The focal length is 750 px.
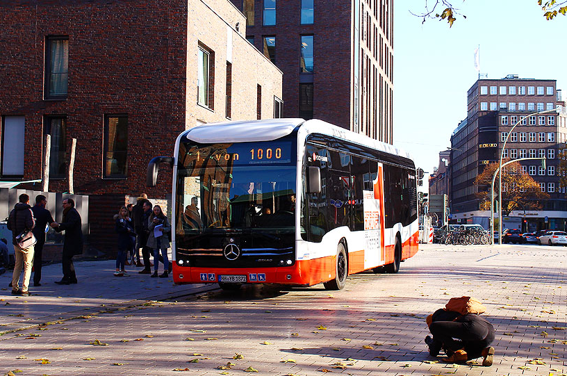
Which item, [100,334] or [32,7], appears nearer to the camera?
[100,334]

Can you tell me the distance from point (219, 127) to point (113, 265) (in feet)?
29.2

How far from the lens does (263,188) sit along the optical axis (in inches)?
507

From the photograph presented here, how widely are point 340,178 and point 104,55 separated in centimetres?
1544

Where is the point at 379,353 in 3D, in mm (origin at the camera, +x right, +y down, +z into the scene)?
(1020, 1752, 7939)

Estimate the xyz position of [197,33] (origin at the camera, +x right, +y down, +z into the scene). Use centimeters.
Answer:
(-318, -574, 2779)

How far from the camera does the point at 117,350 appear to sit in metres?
8.10

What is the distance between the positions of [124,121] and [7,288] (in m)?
13.4

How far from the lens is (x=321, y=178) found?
13664 millimetres

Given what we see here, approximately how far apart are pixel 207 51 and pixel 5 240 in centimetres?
1326

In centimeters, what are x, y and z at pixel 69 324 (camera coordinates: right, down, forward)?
(-294, 188, 1034)

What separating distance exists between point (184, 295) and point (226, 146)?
10.2 ft

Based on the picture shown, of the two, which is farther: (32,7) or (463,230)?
(463,230)

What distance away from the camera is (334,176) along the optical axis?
47.2 feet

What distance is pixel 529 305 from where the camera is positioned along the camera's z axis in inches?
509

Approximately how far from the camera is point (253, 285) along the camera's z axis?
16814mm

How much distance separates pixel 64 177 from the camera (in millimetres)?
27711

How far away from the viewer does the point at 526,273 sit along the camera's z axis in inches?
850

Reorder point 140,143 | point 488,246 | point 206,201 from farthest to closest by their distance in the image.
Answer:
point 488,246 > point 140,143 > point 206,201

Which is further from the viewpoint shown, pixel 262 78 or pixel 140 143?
pixel 262 78

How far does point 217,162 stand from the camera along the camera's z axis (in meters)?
13.2

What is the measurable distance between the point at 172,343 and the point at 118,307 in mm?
4062

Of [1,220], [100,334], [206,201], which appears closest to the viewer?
[100,334]
